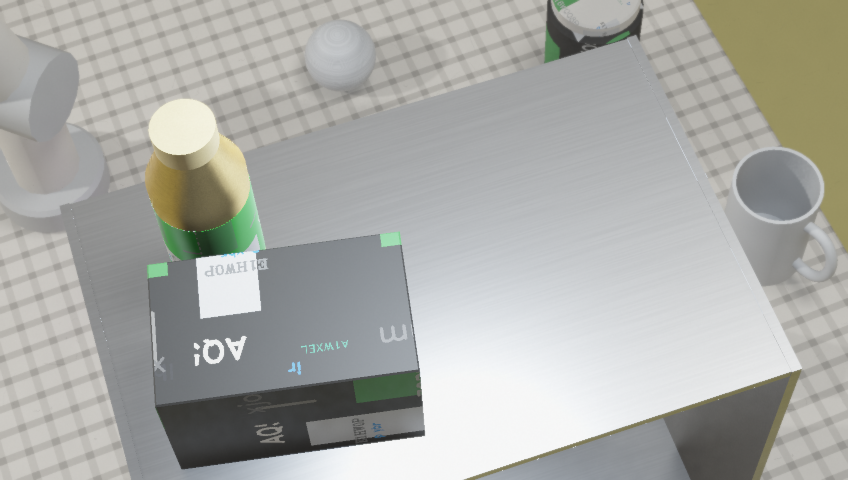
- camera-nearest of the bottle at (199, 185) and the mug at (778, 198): The bottle.
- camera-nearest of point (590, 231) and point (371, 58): Point (590, 231).
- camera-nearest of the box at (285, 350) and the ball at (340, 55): The box.
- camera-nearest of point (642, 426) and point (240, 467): Point (240, 467).
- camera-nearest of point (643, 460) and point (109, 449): Point (643, 460).
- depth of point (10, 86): 1337 millimetres.
